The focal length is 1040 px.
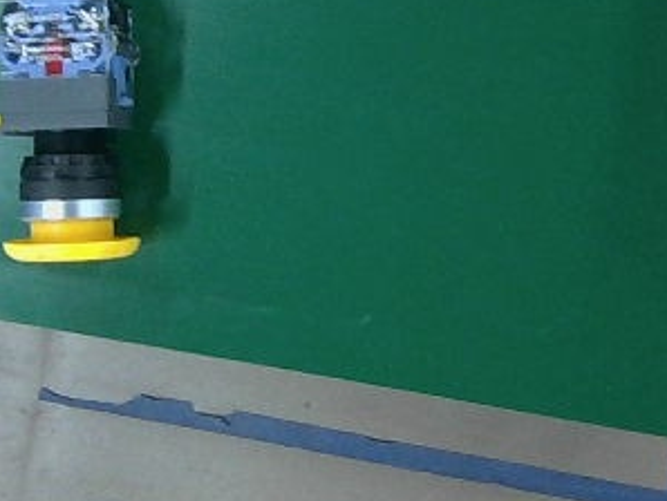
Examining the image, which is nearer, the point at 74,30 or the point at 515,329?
the point at 74,30

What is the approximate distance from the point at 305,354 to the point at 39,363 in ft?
0.440

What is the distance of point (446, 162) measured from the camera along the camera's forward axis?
325mm

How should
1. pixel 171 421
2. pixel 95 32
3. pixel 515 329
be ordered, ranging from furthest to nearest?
pixel 171 421, pixel 515 329, pixel 95 32

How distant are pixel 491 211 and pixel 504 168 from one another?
0.55 inches

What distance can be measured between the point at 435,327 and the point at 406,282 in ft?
0.055

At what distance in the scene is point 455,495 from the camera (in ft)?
1.357

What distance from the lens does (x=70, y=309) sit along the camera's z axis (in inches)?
13.21

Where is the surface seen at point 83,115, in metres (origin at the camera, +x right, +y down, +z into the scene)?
(-0.075, -0.041, 0.313)

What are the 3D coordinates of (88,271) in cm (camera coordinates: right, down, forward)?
(-7.8, 0.6, 33.4)

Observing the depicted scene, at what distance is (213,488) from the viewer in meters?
0.419

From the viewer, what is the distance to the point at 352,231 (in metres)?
0.329

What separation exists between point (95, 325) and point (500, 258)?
13.0 cm

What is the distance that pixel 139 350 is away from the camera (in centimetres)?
41.1

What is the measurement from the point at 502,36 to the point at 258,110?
8.0 centimetres

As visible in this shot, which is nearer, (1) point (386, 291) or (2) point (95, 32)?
(2) point (95, 32)

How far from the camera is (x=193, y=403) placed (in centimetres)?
41.4

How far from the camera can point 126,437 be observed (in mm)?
418

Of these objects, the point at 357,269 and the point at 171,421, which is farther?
the point at 171,421

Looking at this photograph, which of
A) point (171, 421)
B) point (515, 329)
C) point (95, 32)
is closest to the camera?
point (95, 32)

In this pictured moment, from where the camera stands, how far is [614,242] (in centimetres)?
32.4

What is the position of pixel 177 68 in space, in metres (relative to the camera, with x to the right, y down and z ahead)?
(-0.049, -0.058, 0.325)

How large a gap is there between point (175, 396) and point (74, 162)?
0.420 feet
